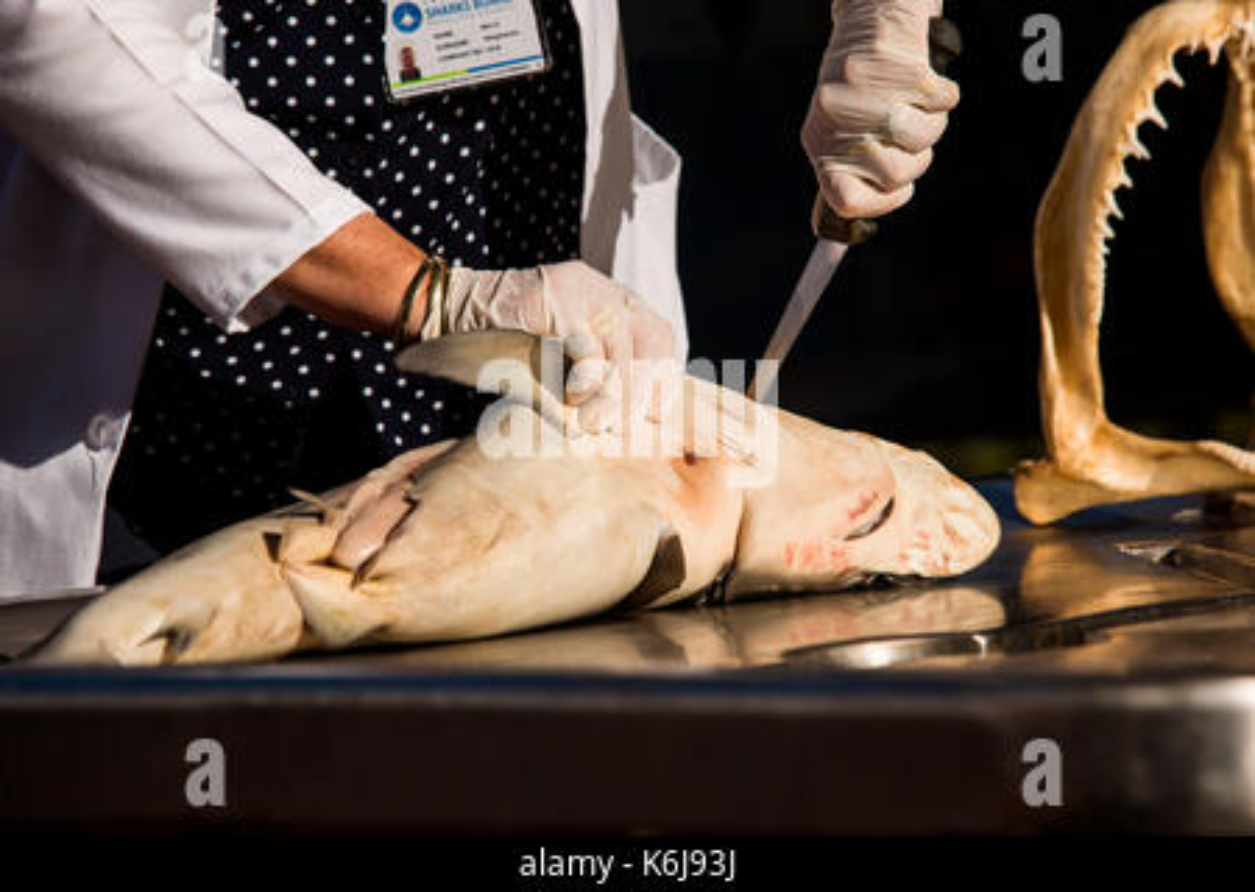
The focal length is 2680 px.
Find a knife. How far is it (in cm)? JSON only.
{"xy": [835, 243], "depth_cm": 166.4}
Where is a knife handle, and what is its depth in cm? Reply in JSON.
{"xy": [868, 227], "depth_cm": 164.4}
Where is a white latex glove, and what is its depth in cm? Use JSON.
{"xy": [584, 330], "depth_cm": 146.7}
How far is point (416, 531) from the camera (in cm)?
133.0
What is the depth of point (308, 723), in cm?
115.1
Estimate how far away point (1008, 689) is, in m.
1.137
